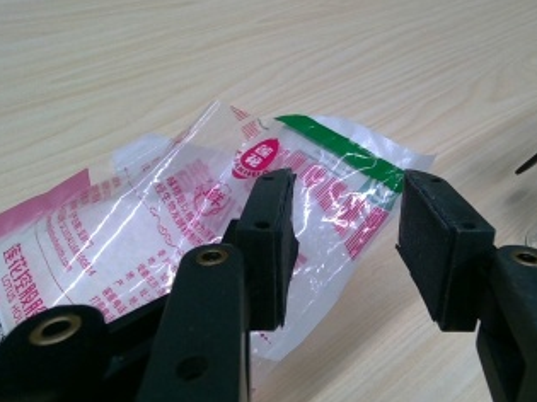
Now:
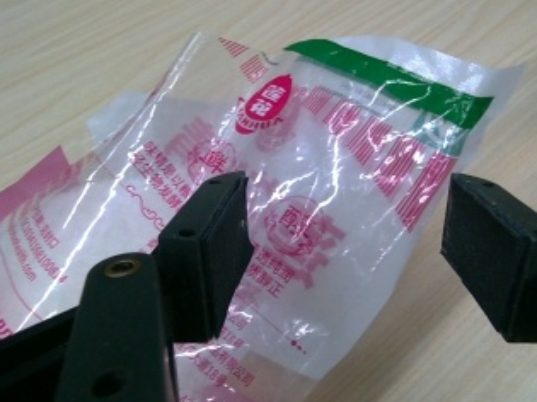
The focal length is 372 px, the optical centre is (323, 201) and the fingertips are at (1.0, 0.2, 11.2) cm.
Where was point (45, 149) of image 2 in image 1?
[57, 165]
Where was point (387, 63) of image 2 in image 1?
[349, 140]
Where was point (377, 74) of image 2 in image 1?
[341, 147]
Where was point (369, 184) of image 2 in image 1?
[327, 224]
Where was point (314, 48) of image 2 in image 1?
[298, 121]
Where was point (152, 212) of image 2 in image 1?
[165, 229]
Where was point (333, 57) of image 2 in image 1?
[310, 130]
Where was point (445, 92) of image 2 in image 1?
[386, 166]
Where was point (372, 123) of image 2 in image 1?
[334, 181]
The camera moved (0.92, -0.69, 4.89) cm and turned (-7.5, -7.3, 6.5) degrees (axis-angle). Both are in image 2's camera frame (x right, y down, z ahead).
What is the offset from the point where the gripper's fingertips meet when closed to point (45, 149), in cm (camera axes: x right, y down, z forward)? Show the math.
In image 1: (57, 165)
Lens distortion: small
With the camera's turn undone = (57, 165) rotated by (7.5, 7.3, -6.5) degrees = (115, 146)
Shift in x = 115 - 45 = 70 px
Pixels from centre = 115 - 323 = -208 px
Depth = (focal length * move right - pixels from centre * move ahead) / shift = (372 * 0.92 - (-208) * 4.89) / 70 = (342.24 - (-1017.12)) / 70 = 1359.36 / 70 = 19.4 cm
Right of the camera ≈ -14.7 cm
Down from the camera ≈ -2.8 cm
Offset = (right, down, depth) - fingertips = (-14.7, -2.8, 19.4) - (1.0, 0.2, 11.2) = (-15.7, -3.0, 8.2) cm
Between the fingers? no
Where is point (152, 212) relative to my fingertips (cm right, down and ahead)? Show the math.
In image 1: (165, 229)
Lens distortion: small
With the camera's turn undone = (165, 229) rotated by (7.5, 7.3, -6.5) degrees = (220, 194)
Shift in x = 220 - 152 = 68 px
Pixels from centre = 220 - 323 = -103 px
Depth = (focal length * move right - pixels from centre * move ahead) / shift = (372 * 0.92 - (-103) * 4.89) / 68 = (342.24 - (-503.67)) / 68 = 845.91 / 68 = 12.4 cm
Right of the camera = (x - centre x) * depth / focal length = (152 - 323) * 12.4 / 372 = -5.7 cm
Down from the camera = (y - centre y) * depth / focal length = (212 - 201) * 12.4 / 372 = 0.4 cm
Offset = (right, down, depth) - fingertips = (-5.7, 0.4, 12.4) - (1.0, 0.2, 11.2) = (-6.7, 0.2, 1.2) cm
Between the fingers? no
